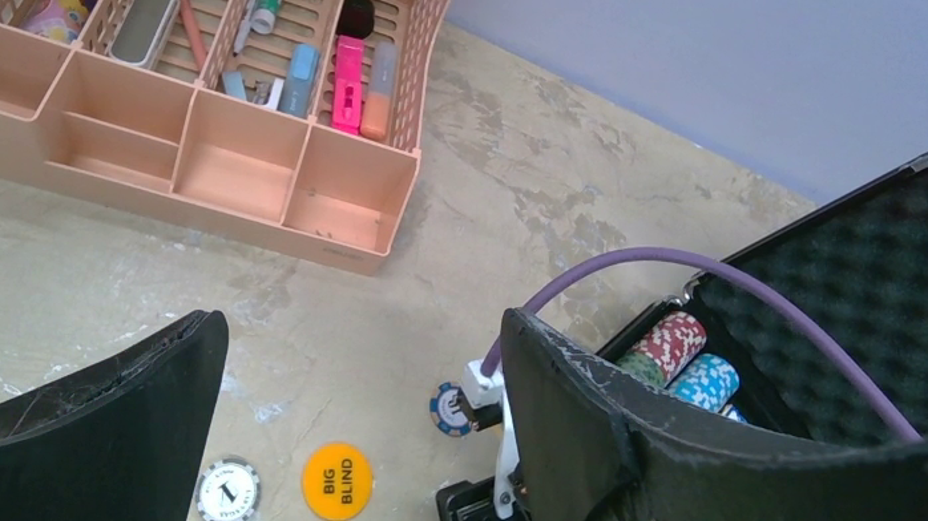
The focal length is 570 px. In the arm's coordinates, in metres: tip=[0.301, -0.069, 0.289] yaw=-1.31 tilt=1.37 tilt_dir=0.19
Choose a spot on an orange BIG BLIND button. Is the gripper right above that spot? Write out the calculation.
Orange BIG BLIND button: at (338, 480)
Spot straight below the gripper: (241, 461)
Gap right in the picture ≈ 0.065 m
Gap up in the picture ≈ -0.009 m
Picture right, in the arm's axes = (cos(yaw), sin(yaw)) = (cos(-1.31), sin(-1.31)) = (0.258, -0.966)
Picture up, in the arm's axes = (-sin(yaw), cos(yaw)) = (0.966, 0.258)
Move = gap right · picture right + gap up · picture up = 0.065 · (0.258, -0.966) + (-0.009) · (0.966, 0.258) = (0.008, -0.065) m
Target = tip + move = (0.301, -0.069) + (0.008, -0.065) = (0.309, -0.134) m
Length of the move = √(0.008² + (-0.065)²) = 0.065 m
Lined up (within 0.02 m)? 0.065 ≥ 0.02, so no
